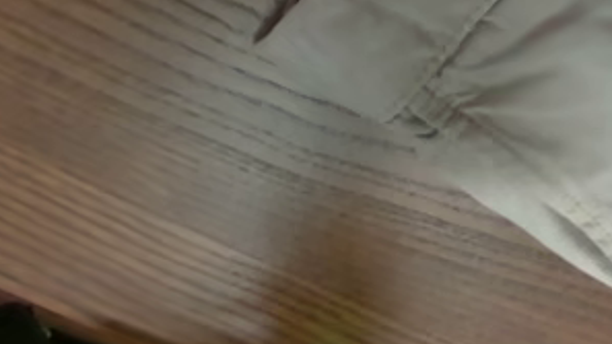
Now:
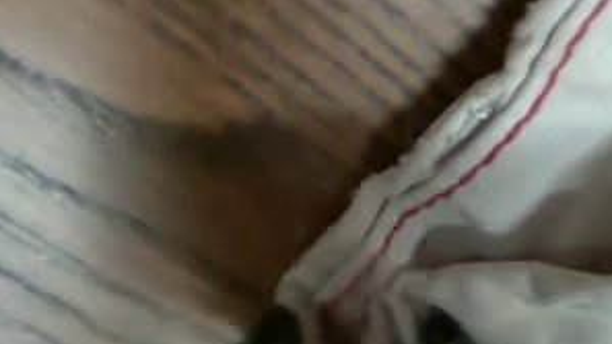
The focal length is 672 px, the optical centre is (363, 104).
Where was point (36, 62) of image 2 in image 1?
out of view
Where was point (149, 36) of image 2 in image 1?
out of view
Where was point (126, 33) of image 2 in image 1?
out of view
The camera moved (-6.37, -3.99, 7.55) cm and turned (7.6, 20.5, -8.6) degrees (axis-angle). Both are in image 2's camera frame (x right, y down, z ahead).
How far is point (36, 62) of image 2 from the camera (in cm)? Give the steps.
Same point in image 1: out of view, so can't triangulate
Estimated depth ≈ 7.9 cm
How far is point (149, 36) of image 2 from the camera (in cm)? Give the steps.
Same point in image 1: out of view, so can't triangulate
Estimated depth ≈ 7.9 cm
